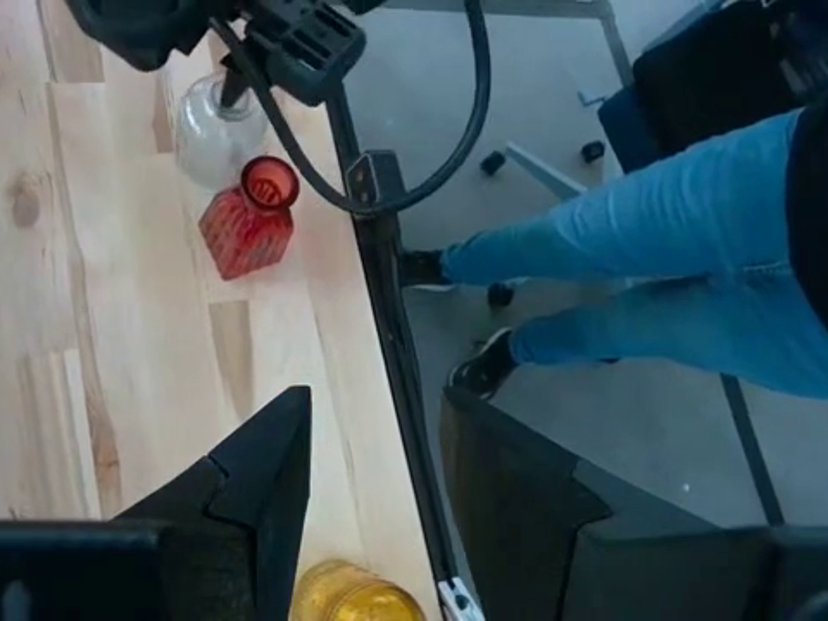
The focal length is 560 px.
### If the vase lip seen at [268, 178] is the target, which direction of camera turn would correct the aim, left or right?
left

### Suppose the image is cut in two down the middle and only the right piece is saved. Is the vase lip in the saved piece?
no

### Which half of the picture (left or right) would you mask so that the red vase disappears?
left

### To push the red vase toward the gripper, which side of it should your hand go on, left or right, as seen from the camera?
left

